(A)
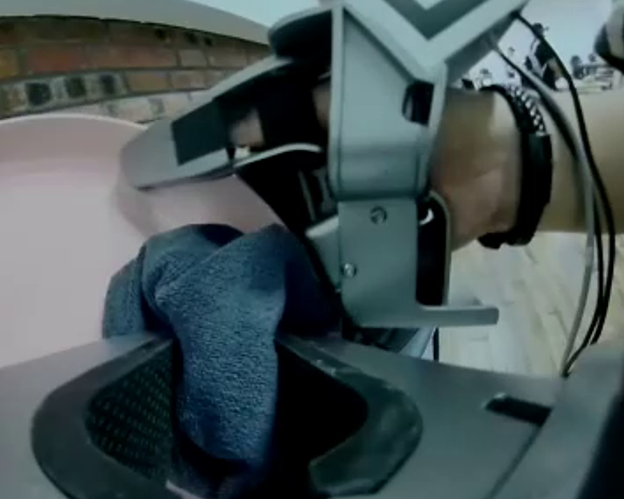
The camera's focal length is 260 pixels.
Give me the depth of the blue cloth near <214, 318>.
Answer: 0.061 metres.
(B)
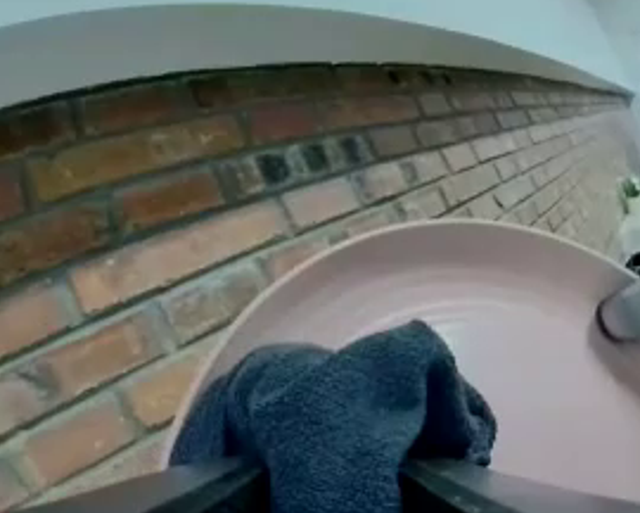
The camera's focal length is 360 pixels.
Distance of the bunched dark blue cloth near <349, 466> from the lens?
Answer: 0.056 metres.
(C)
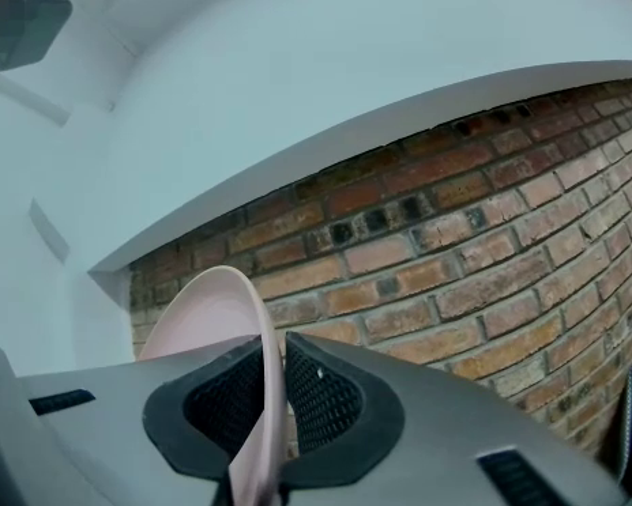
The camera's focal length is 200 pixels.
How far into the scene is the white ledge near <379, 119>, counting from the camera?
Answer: 0.265 metres.
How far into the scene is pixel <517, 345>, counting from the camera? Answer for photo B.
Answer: 0.159 metres.
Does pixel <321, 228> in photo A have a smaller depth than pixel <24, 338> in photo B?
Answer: Yes.
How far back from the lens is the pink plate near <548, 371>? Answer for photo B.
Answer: 0.153 metres.
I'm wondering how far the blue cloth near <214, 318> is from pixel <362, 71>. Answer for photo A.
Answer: 0.077 metres.
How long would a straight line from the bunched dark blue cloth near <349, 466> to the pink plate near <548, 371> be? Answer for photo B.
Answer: 0.145 metres.
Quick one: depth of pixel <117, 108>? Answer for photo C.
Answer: 0.571 metres.
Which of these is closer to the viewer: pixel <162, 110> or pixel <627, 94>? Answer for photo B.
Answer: Pixel <162, 110>.
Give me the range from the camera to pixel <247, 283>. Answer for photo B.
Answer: 0.373 metres.
